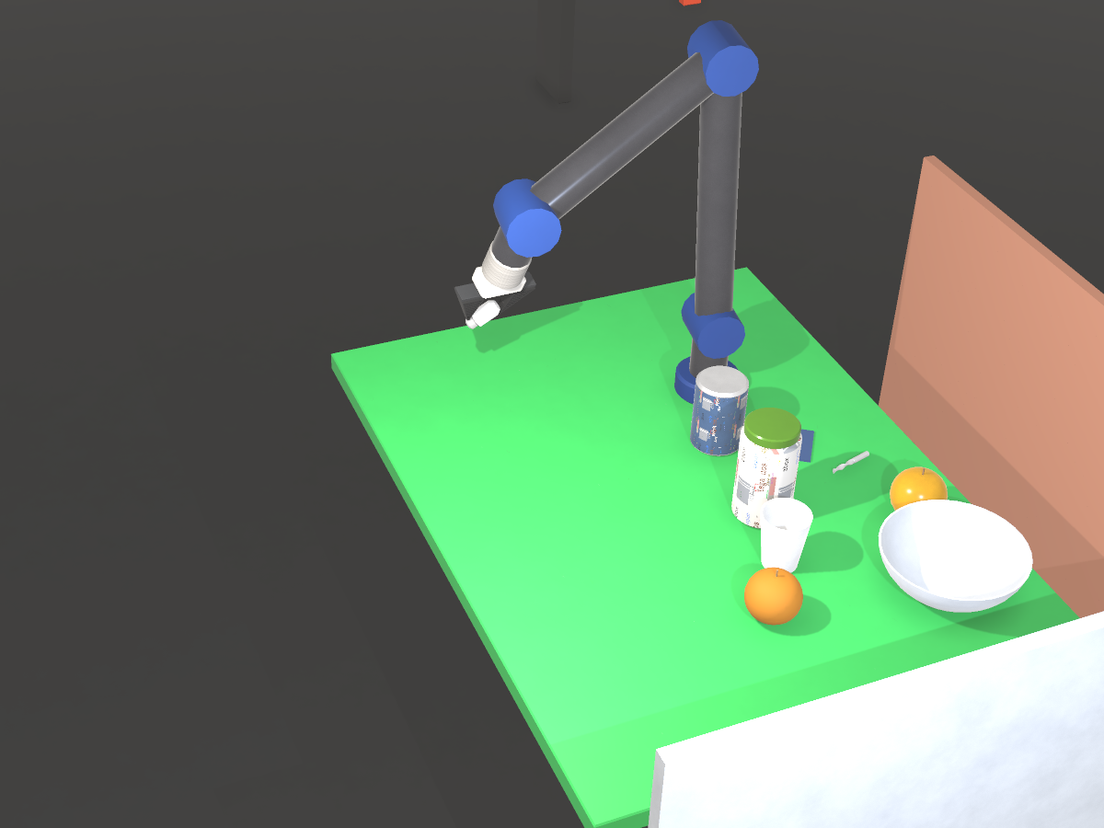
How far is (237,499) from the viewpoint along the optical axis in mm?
3475

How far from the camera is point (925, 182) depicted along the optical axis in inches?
113.37

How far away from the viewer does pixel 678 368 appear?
2.535 meters

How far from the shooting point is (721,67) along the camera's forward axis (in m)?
2.189

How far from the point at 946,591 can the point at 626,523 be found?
1.399ft

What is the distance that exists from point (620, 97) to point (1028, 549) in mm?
3015

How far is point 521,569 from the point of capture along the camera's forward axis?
2.224 metres

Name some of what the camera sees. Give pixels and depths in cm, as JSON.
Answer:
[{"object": "bowl", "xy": [954, 555], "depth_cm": 226.3}, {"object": "plug", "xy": [483, 314], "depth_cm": 236.1}]

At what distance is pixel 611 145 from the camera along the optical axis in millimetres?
2189

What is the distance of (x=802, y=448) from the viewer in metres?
2.441

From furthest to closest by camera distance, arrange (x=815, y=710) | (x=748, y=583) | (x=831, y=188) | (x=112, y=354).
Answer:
(x=831, y=188), (x=112, y=354), (x=748, y=583), (x=815, y=710)

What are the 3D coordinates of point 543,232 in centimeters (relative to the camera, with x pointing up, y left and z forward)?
(23.1, 1.1, 218.2)

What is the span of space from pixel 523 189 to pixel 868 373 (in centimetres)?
187.3

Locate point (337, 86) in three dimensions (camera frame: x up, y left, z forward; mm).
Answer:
(950, 622, 4970)

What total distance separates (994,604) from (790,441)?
12.87 inches

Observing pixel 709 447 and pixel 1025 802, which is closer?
pixel 1025 802

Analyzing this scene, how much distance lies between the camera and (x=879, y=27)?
5422 mm

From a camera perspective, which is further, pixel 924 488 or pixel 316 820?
pixel 316 820
